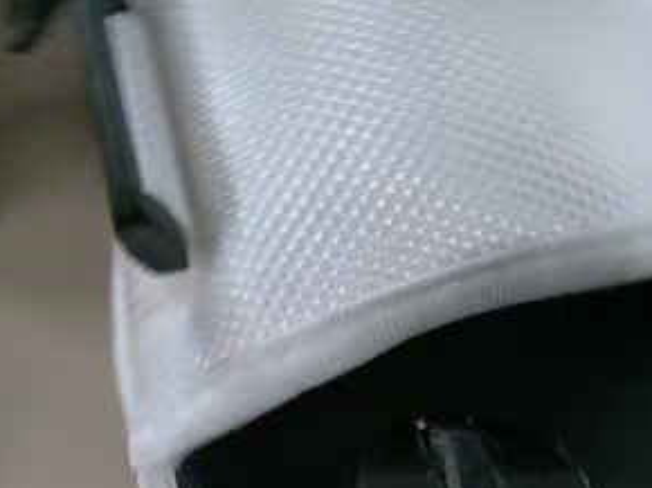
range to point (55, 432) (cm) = 11
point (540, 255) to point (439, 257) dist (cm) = 1
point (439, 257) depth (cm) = 8
